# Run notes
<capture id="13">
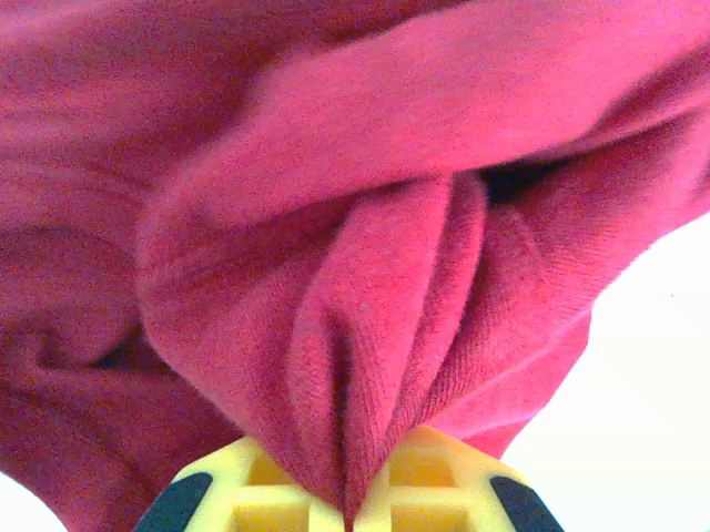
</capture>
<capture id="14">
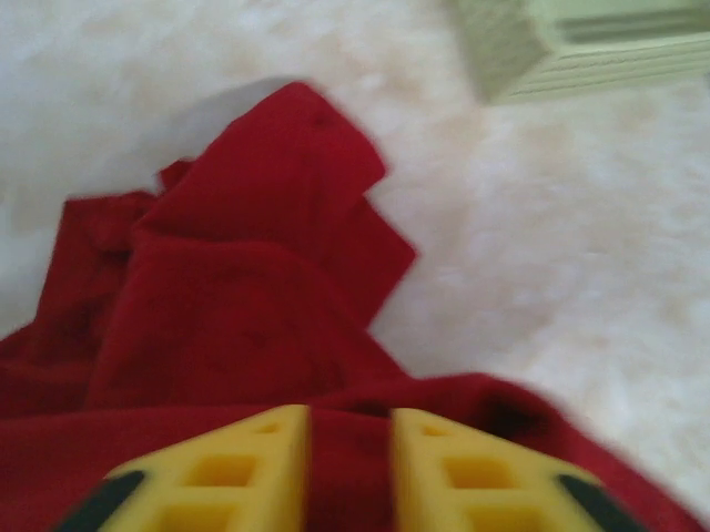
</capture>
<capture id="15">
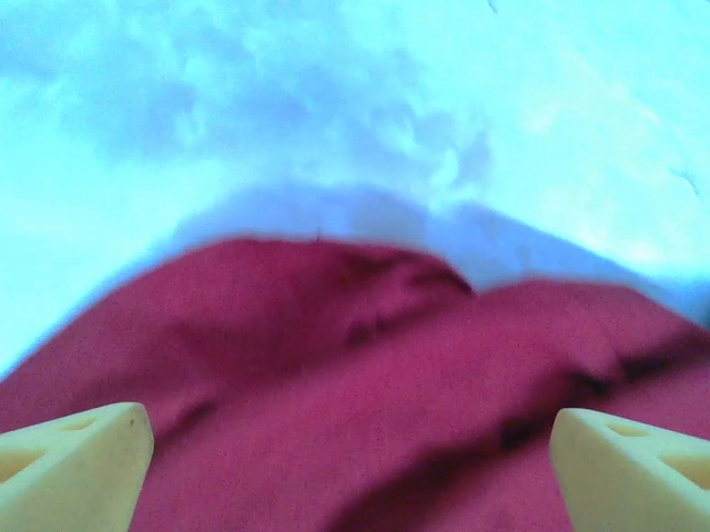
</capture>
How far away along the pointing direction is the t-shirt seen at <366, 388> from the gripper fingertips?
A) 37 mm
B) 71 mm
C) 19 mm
B
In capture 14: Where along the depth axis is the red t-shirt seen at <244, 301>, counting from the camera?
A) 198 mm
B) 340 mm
A
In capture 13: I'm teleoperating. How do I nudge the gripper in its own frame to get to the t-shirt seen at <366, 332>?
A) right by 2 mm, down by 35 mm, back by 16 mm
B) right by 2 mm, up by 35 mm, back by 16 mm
B
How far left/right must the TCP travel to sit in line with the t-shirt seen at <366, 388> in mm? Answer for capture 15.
right by 6 mm
